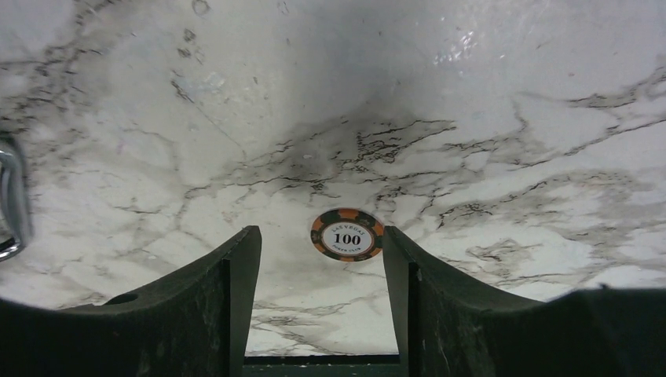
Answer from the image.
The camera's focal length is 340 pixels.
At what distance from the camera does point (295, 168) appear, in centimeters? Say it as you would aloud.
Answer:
sixteen centimetres
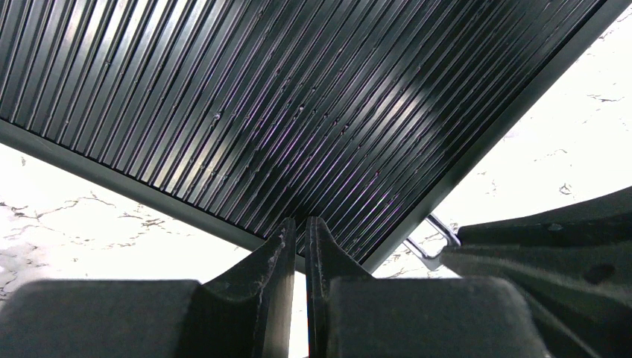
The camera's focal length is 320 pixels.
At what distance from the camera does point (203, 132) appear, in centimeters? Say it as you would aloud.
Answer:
twenty centimetres
